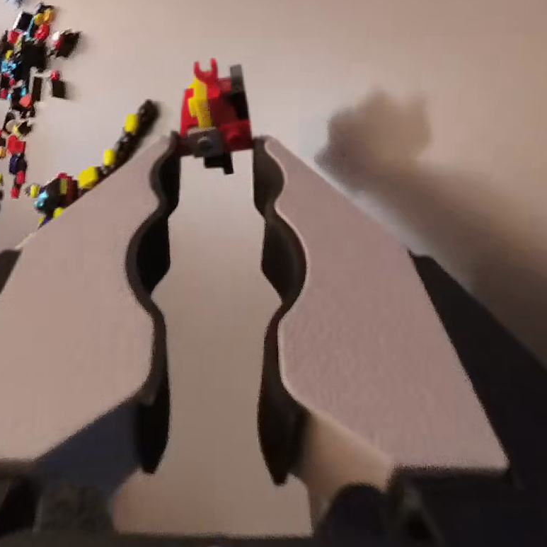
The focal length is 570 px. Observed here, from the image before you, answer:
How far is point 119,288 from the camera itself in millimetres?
86

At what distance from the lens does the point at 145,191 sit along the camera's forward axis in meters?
0.106

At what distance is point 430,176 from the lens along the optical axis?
133 mm

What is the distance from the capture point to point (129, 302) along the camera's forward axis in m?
0.084

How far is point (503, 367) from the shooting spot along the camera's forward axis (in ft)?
0.264

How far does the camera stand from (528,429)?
74mm

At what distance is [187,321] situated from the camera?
209 mm

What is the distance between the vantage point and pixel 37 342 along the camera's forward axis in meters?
0.077

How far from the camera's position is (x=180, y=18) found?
21.6 cm
